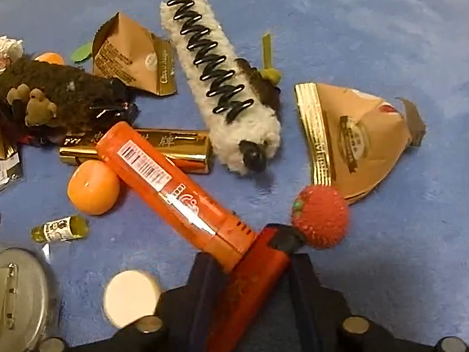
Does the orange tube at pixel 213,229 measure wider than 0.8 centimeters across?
yes

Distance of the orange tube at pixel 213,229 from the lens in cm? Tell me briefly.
Looks like 12.5 centimeters.

